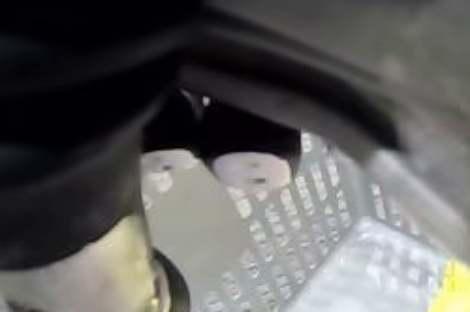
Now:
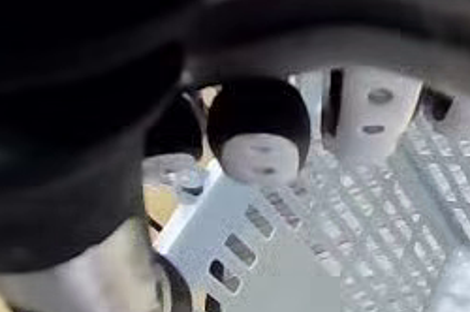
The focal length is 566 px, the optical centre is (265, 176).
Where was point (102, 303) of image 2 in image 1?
on the gripper
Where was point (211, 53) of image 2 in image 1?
on the gripper
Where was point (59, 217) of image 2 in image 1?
on the gripper
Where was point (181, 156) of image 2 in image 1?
on the gripper
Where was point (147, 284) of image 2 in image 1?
on the gripper
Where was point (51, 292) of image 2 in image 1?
on the gripper
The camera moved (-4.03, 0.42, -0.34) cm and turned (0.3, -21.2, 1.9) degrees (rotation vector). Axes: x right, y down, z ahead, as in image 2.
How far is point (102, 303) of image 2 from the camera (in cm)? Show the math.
Match in image 1: it moves with the camera, so can't triangulate
Depth ≈ 8.1 cm
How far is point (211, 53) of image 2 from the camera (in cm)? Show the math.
Match in image 1: it moves with the camera, so can't triangulate
Depth ≈ 7.5 cm
